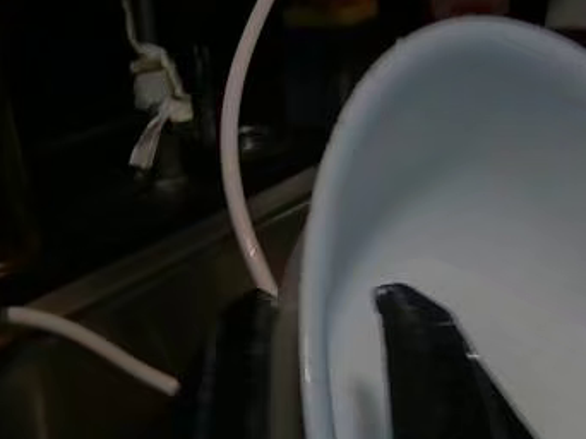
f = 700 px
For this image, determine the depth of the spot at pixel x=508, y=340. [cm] In this image, the depth of the spot at pixel x=508, y=340 is roughly 17.4 cm.
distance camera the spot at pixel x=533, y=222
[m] The spot at pixel x=533, y=222 appears at a camera distance of 0.180 m.
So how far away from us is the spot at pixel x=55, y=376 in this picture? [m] Seen from the camera, the spot at pixel x=55, y=376 lies at a depth of 0.426 m.
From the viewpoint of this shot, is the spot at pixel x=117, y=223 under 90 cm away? Yes
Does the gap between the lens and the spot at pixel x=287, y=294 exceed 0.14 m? No
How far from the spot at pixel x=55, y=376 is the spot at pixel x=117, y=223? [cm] Measured in 3D, the distance from the spot at pixel x=117, y=223 to the spot at pixel x=55, y=376 is 15.6 cm.
